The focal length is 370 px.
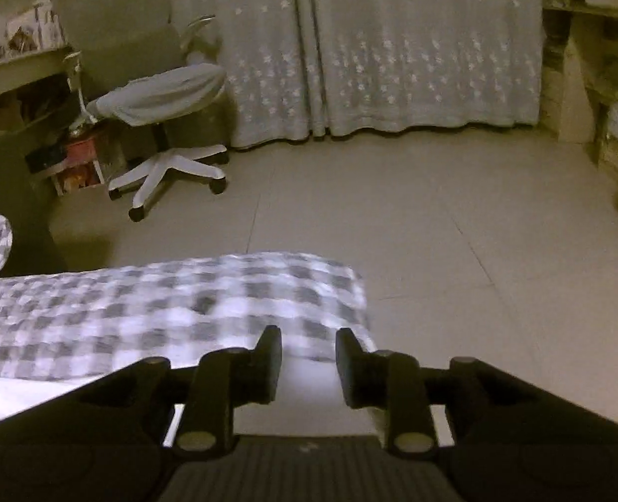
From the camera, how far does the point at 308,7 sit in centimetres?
125.7

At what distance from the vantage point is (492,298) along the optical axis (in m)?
0.725

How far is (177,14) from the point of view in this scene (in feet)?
4.201

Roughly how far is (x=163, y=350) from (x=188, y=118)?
146.6 cm

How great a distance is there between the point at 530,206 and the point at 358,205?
55.0 cm

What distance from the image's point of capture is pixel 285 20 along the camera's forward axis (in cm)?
130.6

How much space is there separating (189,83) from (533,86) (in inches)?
59.95

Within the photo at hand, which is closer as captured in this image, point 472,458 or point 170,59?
point 472,458

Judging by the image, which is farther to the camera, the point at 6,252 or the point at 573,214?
the point at 573,214

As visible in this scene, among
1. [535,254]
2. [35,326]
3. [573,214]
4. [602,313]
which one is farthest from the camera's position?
[573,214]

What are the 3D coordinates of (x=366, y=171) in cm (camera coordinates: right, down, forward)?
(21.0, -28.9, 131.5)

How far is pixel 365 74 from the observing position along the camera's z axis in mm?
1428

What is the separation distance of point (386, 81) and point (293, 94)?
0.401m

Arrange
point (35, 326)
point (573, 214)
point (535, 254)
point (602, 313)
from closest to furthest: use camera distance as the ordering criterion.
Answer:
point (35, 326)
point (602, 313)
point (535, 254)
point (573, 214)

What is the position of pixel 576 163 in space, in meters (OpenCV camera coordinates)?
(1.122, -0.361, 1.225)

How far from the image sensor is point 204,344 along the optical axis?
0.631 ft

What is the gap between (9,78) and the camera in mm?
839

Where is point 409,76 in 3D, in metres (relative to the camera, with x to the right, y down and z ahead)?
(0.430, -0.744, 1.421)

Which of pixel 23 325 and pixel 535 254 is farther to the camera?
pixel 535 254

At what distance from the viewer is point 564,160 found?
125.6 centimetres

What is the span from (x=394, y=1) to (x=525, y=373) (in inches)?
55.89

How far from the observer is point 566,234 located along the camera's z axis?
0.865m

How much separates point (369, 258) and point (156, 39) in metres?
1.191
